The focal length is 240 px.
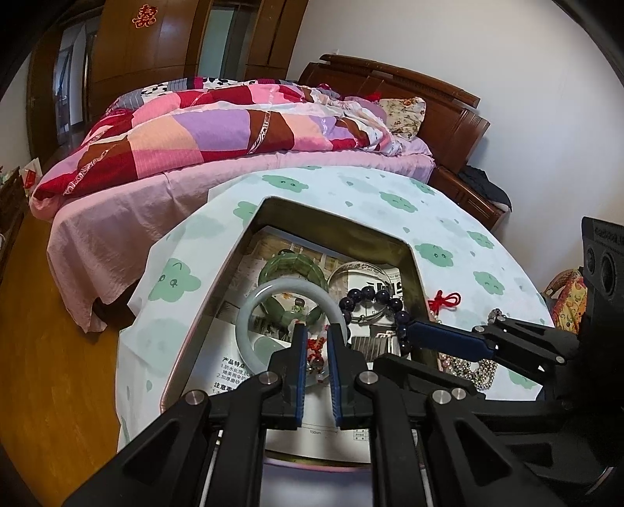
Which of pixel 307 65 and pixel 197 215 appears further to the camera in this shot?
pixel 307 65

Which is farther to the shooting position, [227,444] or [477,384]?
[477,384]

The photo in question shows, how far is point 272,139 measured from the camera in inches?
28.77

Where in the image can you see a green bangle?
[290,265]

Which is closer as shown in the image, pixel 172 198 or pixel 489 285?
pixel 489 285

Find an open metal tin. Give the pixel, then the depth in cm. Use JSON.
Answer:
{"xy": [408, 249], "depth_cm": 22.0}

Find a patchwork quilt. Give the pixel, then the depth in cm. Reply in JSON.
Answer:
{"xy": [218, 129], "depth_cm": 60.7}

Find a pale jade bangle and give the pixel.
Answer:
[249,308]

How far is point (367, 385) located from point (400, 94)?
6.613 ft

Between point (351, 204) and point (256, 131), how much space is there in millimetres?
564

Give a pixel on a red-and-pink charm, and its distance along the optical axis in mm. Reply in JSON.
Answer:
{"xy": [316, 347], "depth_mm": 142}

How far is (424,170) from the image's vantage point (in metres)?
1.276

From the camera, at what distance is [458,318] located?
9.16 inches

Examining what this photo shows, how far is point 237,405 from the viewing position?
64mm

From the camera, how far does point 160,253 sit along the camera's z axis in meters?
0.229

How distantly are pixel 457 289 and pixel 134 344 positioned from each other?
0.344 metres

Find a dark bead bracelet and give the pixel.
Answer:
[375,295]

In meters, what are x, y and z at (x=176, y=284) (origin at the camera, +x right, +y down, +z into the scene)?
(-0.111, 0.013, 0.170)

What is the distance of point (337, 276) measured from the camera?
0.745ft

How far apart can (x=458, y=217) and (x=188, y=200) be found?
67.3 centimetres

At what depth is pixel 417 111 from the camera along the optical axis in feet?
4.239

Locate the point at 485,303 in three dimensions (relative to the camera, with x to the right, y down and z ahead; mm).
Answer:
(230, 46, 262)

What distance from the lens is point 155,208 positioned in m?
0.537
